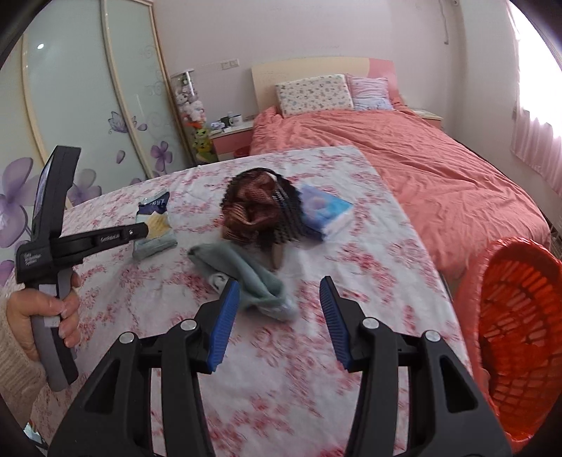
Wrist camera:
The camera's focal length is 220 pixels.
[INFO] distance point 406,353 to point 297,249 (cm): 15.3
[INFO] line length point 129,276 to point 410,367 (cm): 27.9
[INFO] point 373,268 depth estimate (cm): 17.7
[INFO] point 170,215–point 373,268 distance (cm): 28.2
